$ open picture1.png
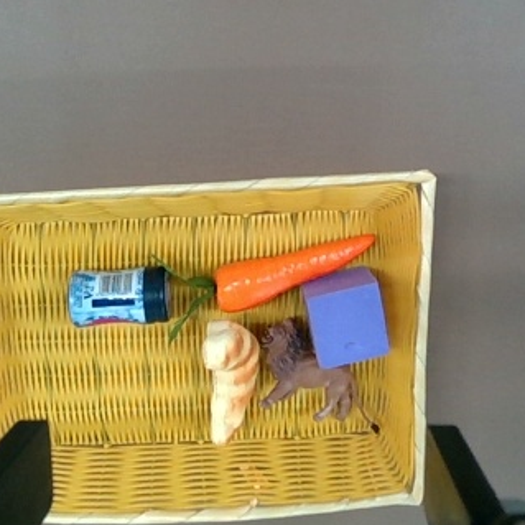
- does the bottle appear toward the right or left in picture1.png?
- Left.
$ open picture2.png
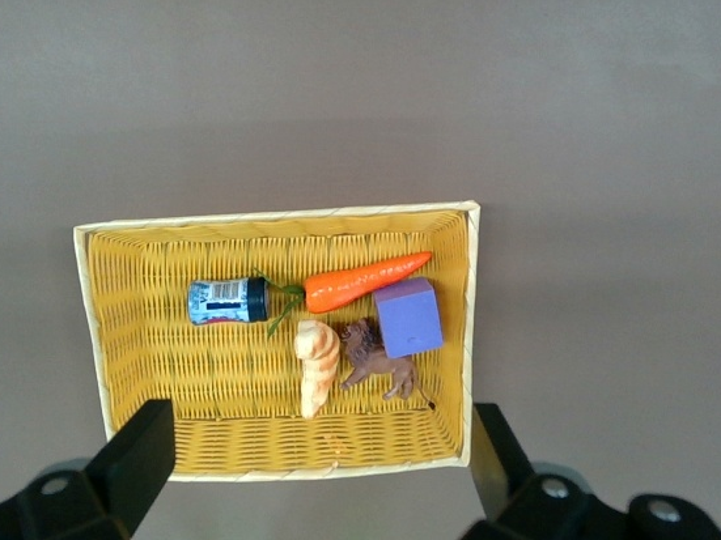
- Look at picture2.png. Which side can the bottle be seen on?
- Left.
